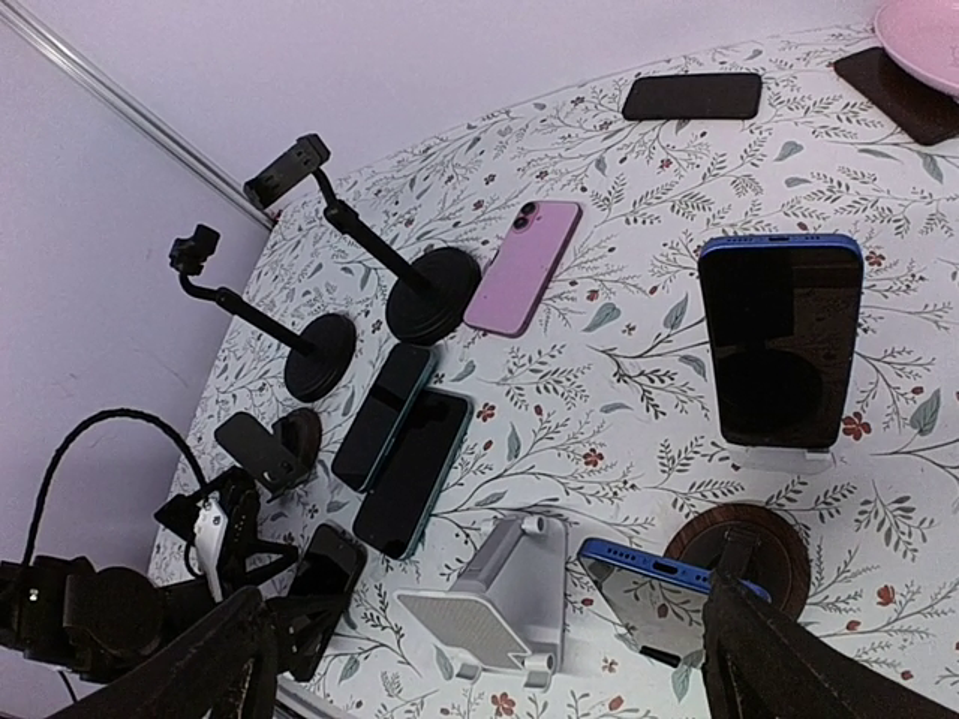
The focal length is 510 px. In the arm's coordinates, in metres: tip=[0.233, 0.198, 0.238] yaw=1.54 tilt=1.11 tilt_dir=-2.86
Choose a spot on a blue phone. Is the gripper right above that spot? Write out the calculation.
Blue phone: at (660, 575)
Spot straight below the gripper: (652, 623)
Error right in the image ≈ 0.018 m
Error up in the image ≈ 0.014 m
Image right, in the arm's axes = (cos(yaw), sin(yaw)) = (cos(1.54), sin(1.54)) = (0.031, 1.000)
Image up, in the arm's axes = (-sin(yaw), cos(yaw)) = (-1.000, 0.031)
Move = error right × image right + error up × image up = 0.018 × (0.031, 1.000) + 0.014 × (-1.000, 0.031) = (-0.013, 0.018) m
New position = tip + move = (0.233, 0.198) + (-0.013, 0.018) = (0.220, 0.216) m
Length of the move = √((-0.013)² + 0.018²) = 0.022 m
Lined up (within 0.02 m)? 0.022 ≥ 0.02, so no
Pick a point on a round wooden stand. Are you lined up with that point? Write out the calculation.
Round wooden stand: at (749, 544)
Spot straight below the gripper: (652, 623)
Error right in the image ≈ 0.041 m
Error up in the image ≈ 0.036 m
Image right, in the arm's axes = (cos(yaw), sin(yaw)) = (cos(1.54), sin(1.54)) = (0.031, 1.000)
Image up, in the arm's axes = (-sin(yaw), cos(yaw)) = (-1.000, 0.031)
Move = error right × image right + error up × image up = 0.041 × (0.031, 1.000) + 0.036 × (-1.000, 0.031) = (-0.035, 0.042) m
New position = tip + move = (0.233, 0.198) + (-0.035, 0.042) = (0.198, 0.240) m
Length of the move = √((-0.035)² + 0.042²) = 0.055 m
Lined up (within 0.02 m)? 0.055 ≥ 0.02, so no
